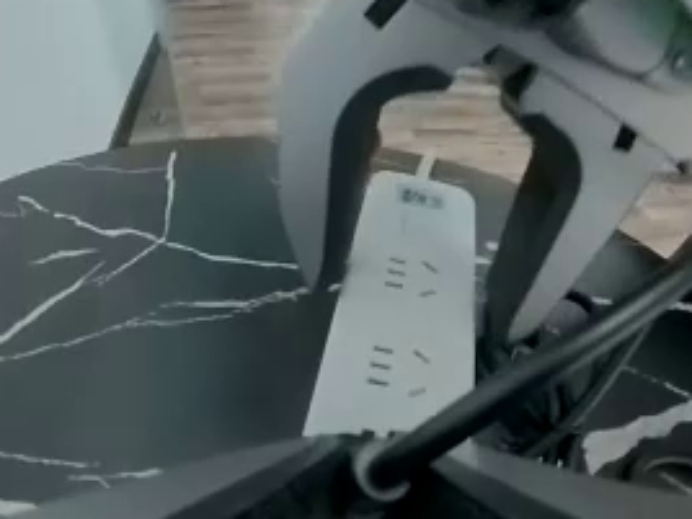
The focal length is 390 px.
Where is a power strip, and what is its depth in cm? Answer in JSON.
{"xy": [404, 290], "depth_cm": 14.7}
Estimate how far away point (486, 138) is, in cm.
161.3
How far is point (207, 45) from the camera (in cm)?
188.1
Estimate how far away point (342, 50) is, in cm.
9.3
